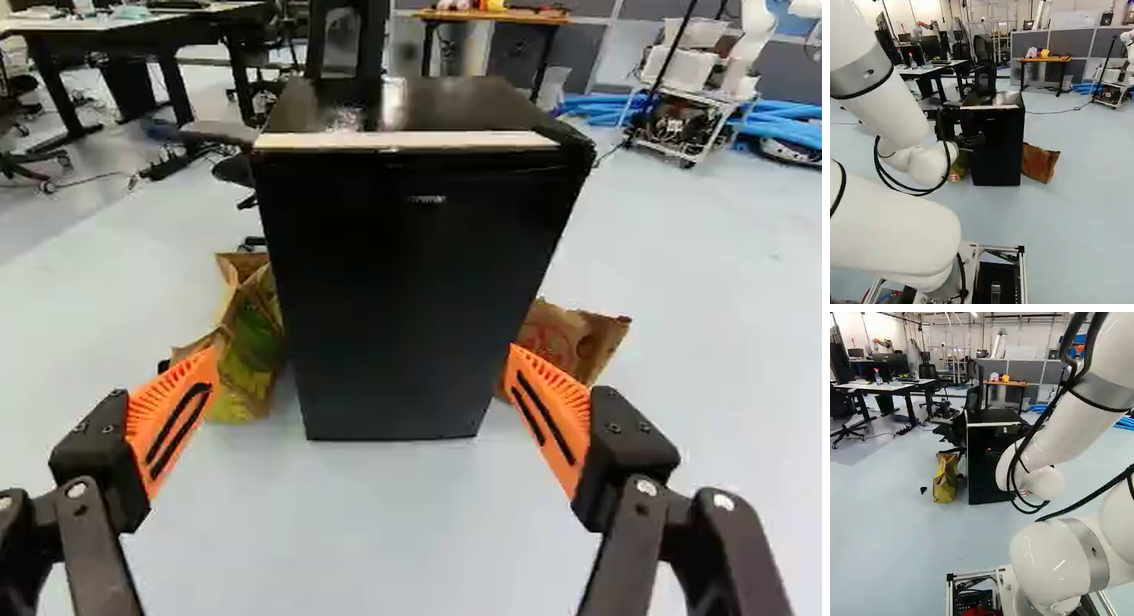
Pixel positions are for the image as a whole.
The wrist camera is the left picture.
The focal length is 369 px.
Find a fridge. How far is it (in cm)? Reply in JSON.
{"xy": [405, 353], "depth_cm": 74.2}
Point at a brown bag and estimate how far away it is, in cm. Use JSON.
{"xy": [575, 337], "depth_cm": 94.6}
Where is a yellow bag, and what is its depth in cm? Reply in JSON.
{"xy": [248, 353], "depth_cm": 103.5}
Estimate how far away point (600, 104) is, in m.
2.750
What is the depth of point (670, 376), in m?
1.131
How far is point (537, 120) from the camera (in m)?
0.568
